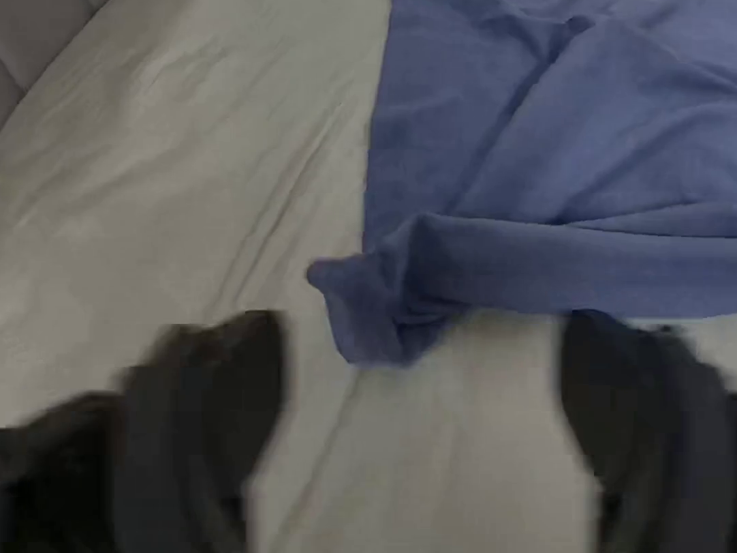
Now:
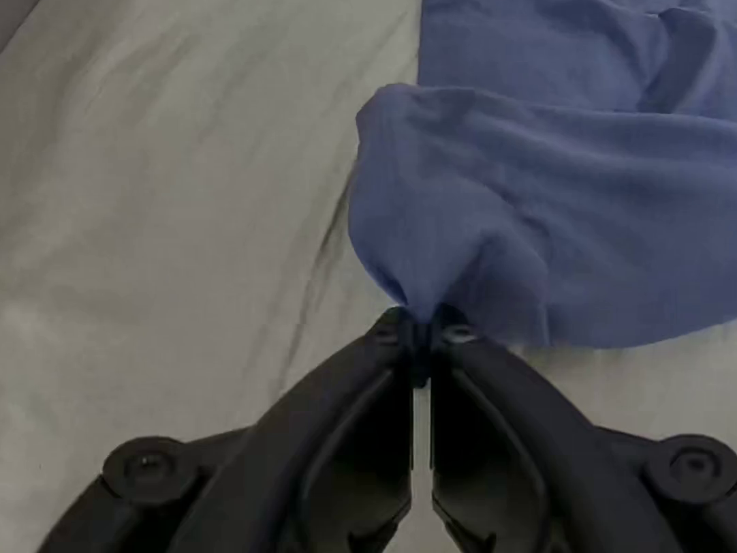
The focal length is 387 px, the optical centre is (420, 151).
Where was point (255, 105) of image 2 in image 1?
[272, 87]
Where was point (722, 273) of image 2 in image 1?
[599, 192]
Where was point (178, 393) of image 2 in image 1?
[198, 260]
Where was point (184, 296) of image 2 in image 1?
[214, 199]
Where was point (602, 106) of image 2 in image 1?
[506, 83]
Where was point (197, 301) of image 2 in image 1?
[222, 201]
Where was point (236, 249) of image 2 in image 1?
[252, 169]
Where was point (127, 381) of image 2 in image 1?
[160, 258]
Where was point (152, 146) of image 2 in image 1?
[197, 113]
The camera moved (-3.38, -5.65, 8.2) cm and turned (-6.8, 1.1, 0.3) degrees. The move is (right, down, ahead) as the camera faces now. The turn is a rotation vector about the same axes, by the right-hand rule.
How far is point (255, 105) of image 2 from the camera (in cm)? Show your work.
Match in image 1: (272, 87)
Lens distortion: too large to triangulate
Depth by eye ≈ 18.5 cm
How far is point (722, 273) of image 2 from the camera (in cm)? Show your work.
Match in image 1: (599, 192)
Lens distortion: too large to triangulate
Depth by eye ≈ 13.3 cm
